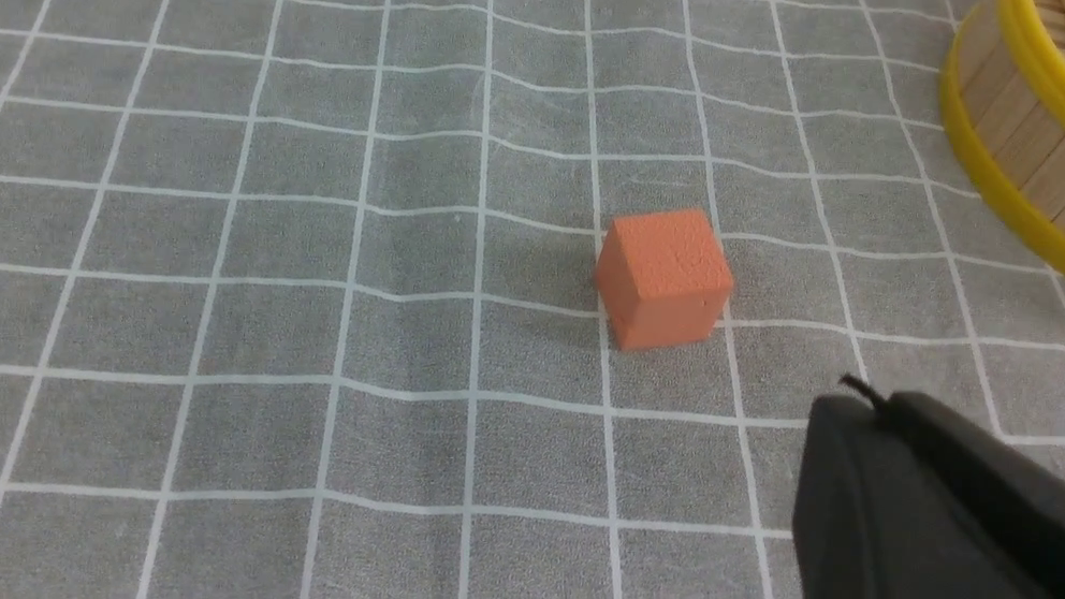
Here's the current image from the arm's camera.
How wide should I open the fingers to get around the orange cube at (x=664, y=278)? Best guess: 5.0 cm.
